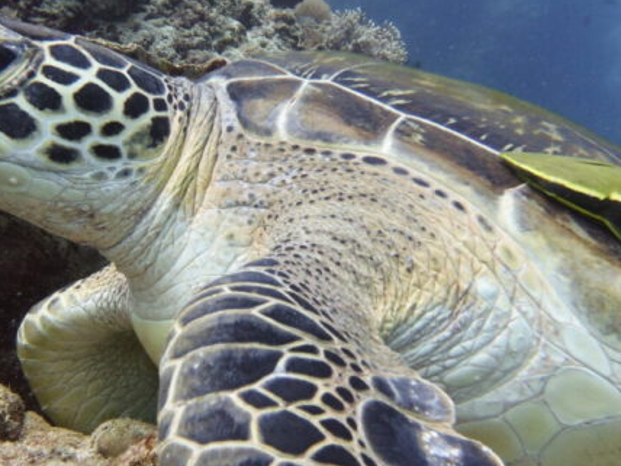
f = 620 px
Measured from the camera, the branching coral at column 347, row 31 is 33 inches away.
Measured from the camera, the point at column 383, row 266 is 10 inches away.
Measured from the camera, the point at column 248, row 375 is 7 inches away.
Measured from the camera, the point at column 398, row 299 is 10 inches away.
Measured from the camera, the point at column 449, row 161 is 11 inches away.
